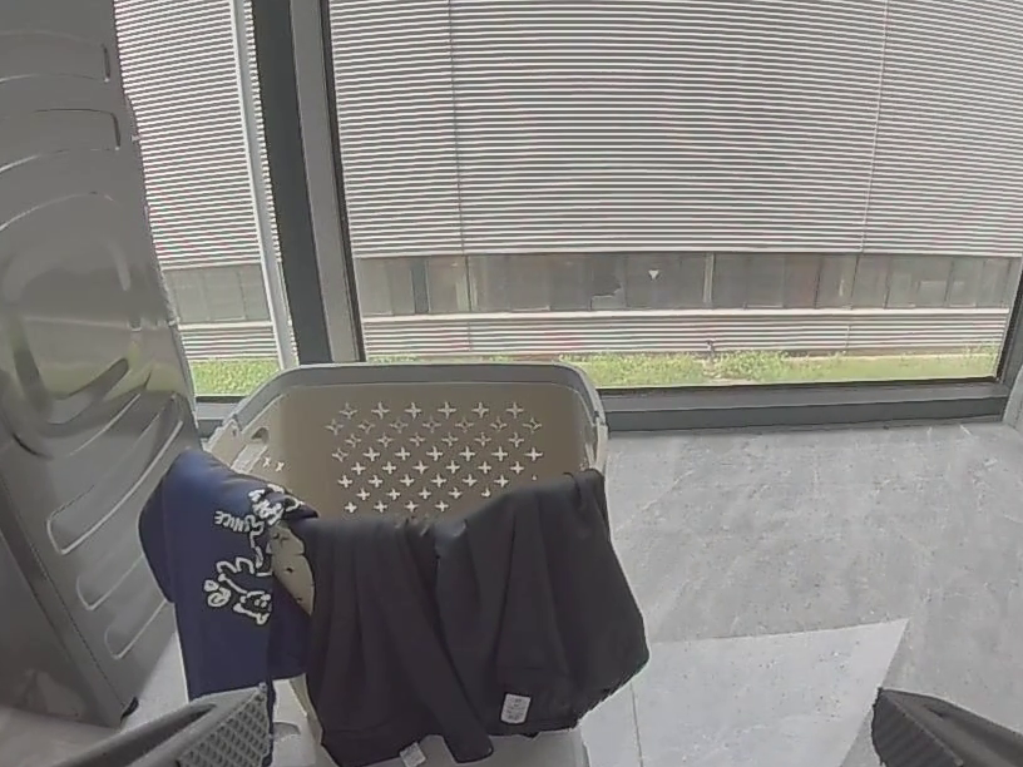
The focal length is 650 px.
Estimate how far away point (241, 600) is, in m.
0.51
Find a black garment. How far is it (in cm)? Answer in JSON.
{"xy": [539, 614], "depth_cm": 52.2}
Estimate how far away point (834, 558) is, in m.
0.94
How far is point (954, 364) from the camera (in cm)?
136.0
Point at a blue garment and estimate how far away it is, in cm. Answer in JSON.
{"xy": [204, 521], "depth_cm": 50.6}
